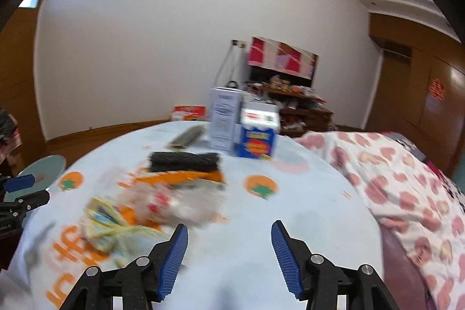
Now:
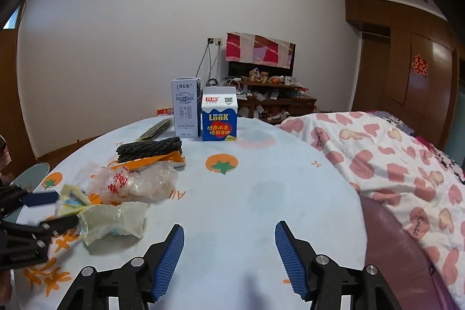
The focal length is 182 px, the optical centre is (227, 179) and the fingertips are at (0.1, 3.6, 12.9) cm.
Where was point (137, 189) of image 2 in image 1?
[182, 213]
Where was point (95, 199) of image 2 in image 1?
[126, 212]
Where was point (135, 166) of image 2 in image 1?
[172, 181]
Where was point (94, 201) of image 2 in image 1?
[125, 215]
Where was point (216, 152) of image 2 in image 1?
[254, 172]
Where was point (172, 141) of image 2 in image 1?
[212, 157]
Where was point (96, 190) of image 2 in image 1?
[127, 203]
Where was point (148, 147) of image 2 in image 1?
[185, 160]
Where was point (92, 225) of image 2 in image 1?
[132, 251]
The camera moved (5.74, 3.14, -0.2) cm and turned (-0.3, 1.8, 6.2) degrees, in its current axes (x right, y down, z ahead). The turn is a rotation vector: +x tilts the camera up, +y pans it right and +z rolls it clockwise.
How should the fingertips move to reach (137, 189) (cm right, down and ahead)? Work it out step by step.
Same point in image 1: (182, 213)
Lens distortion: too large to triangulate
Depth by eye: about 20.6 cm
Right of the camera: about -11.1 cm
Down from the camera: about 1.2 cm
From the fingertips = (right, down, depth) - fingertips = (-11.1, 1.2, 20.6) - (0.1, 3.6, 12.9) = (-11.2, -2.4, 7.7) cm
Between the fingers? no
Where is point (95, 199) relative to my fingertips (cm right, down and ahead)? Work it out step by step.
Same point in image 1: (126, 212)
Lens distortion: too large to triangulate
Depth by eye: about 21.2 cm
Right of the camera: about -19.1 cm
Down from the camera: about 2.8 cm
From the fingertips = (right, down, depth) - fingertips = (-19.1, 2.8, 21.2) - (0.1, 3.6, 12.9) = (-19.2, -0.8, 8.3) cm
Between the fingers? no
